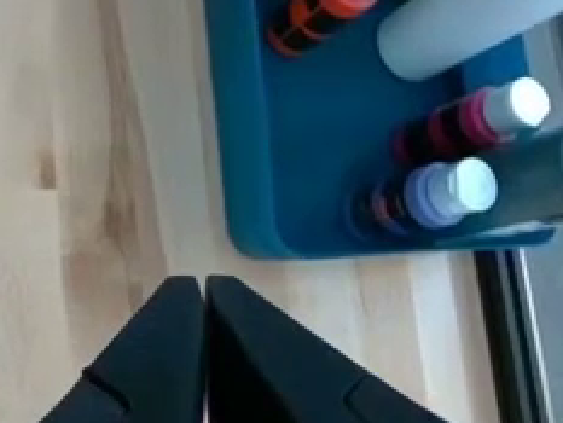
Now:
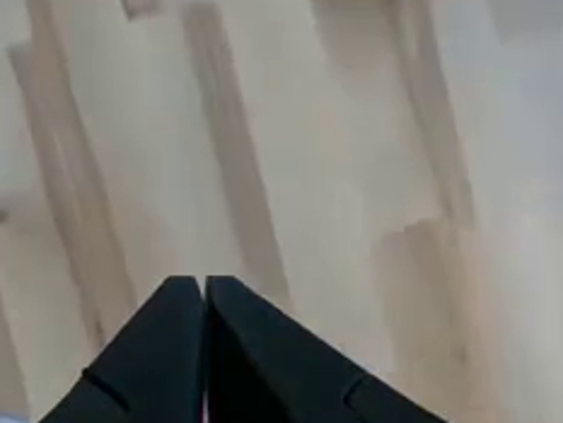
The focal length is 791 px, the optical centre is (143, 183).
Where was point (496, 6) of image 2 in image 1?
hidden
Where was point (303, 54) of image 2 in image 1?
[49, 337]
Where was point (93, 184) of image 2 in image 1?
out of view
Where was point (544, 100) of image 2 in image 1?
hidden
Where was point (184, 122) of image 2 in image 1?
out of view
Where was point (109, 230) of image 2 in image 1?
out of view
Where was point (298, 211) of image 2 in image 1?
out of view
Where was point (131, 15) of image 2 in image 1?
out of view
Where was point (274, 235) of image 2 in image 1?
out of view
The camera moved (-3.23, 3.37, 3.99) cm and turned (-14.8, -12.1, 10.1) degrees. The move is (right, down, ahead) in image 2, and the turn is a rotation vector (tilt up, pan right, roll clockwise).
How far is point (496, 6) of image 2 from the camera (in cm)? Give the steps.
Same point in image 1: hidden, so can't triangulate
Estimated depth ≈ 38.5 cm
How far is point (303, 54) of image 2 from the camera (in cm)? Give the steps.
Same point in image 1: (49, 337)
Lens distortion: small
With the camera's turn undone = (49, 337) rotated by (14.8, 12.1, -10.1) degrees = (227, 130)
Disparity in x = 227 - 303 = -76 px
Pixels from centre = 227 - 143 = 84 px
Depth = (focal length × move right - pixels from centre × move ahead) / disparity = (791 × (-3.23) - 84 × 3.99) / (-76) = (-2554.93 - 335.16) / (-76) = -2890.09 / (-76) = 38.0 cm
